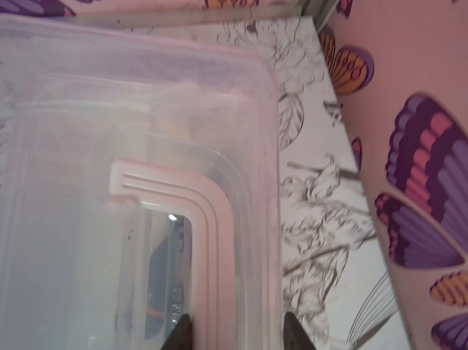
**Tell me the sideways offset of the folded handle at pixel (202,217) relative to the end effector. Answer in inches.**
Left: 0.6 inches.

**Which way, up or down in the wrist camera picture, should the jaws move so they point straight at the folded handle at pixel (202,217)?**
Up.

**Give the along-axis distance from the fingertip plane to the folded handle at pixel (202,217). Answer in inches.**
Roughly 1.1 inches.

